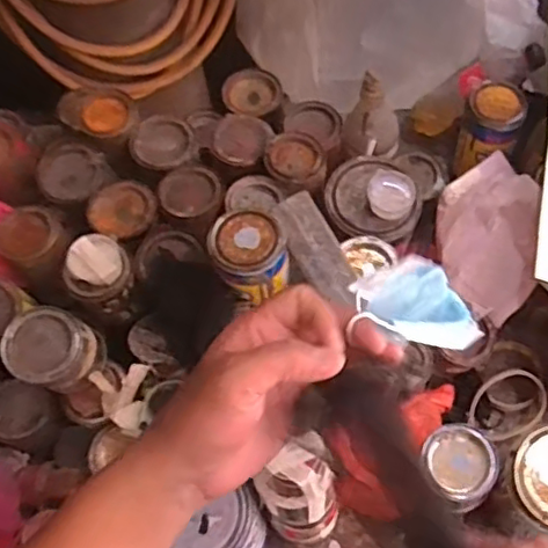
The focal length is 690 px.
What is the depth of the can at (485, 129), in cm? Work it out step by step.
Edges: (486, 80), (464, 174)
Actual size ≈ 11.8 cm
Size in the image = √((486 - 464)² + (174 - 80)²) = 97 px
Depth = focal length × actual size / size in the image = 690 × 11.8 / 97 = 83.9 cm
